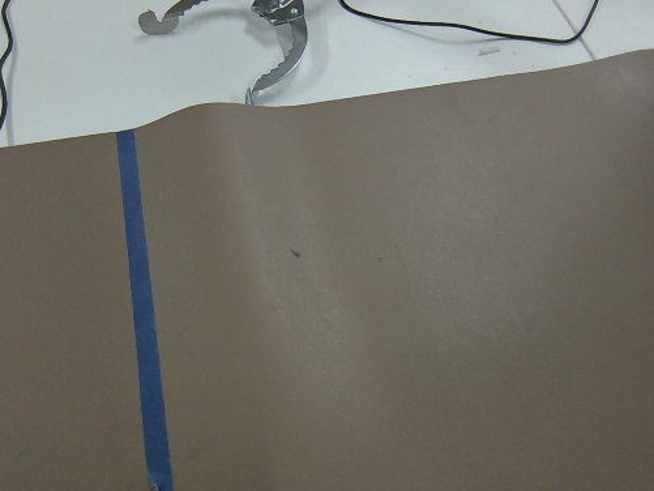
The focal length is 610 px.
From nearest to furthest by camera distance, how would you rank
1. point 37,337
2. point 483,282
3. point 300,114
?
1. point 37,337
2. point 483,282
3. point 300,114

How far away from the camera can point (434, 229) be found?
0.328 m

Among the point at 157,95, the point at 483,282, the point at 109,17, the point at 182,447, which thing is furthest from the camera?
the point at 109,17

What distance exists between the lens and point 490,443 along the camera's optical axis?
0.873ft

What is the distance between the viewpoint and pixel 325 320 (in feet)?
0.969

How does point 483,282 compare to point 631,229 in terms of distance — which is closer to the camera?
point 483,282

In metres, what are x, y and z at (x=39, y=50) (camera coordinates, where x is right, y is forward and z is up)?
(-0.256, 0.545, 0.174)

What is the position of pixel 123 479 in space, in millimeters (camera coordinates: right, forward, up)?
(-86, 252, -98)

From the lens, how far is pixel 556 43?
0.582 meters

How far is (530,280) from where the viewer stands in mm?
313

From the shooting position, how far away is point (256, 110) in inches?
14.49

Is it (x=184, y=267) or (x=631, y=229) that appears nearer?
(x=184, y=267)

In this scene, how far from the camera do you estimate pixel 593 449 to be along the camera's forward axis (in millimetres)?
267

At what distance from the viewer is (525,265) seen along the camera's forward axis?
318 mm

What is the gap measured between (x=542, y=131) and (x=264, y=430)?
0.242 m

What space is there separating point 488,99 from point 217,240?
19.3 cm

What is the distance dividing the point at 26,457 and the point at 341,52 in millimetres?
431

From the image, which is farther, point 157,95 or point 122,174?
point 157,95

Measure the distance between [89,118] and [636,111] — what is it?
408mm

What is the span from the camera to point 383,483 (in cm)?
25.5

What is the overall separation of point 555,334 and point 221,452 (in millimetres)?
168

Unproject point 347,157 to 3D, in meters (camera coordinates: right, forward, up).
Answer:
(0.012, 0.353, 0.051)

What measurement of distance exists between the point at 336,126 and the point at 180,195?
10.1cm
